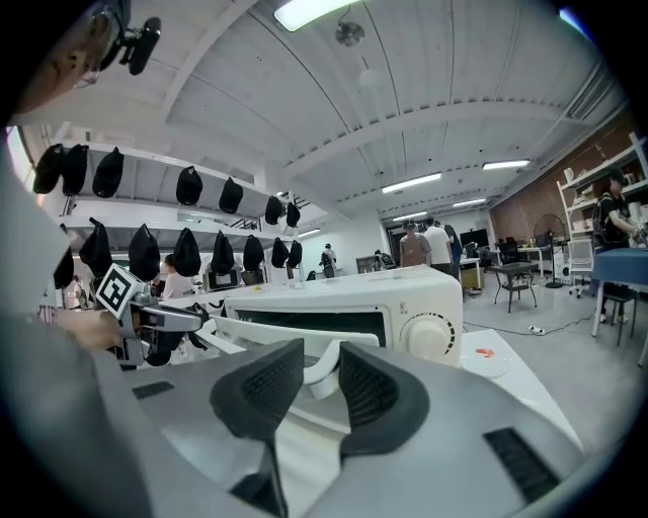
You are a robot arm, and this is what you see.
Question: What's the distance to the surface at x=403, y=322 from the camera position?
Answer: Close to 13.5 centimeters.

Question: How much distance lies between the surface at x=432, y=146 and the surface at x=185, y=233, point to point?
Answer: 348.7 centimeters or so.

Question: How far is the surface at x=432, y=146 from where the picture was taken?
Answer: 192.5 centimeters.

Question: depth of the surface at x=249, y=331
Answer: The surface at x=249, y=331 sits about 19.0 centimeters away.

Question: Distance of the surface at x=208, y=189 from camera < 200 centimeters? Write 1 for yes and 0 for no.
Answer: 1

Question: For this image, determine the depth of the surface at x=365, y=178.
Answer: Roughly 301.4 centimeters from the viewpoint.

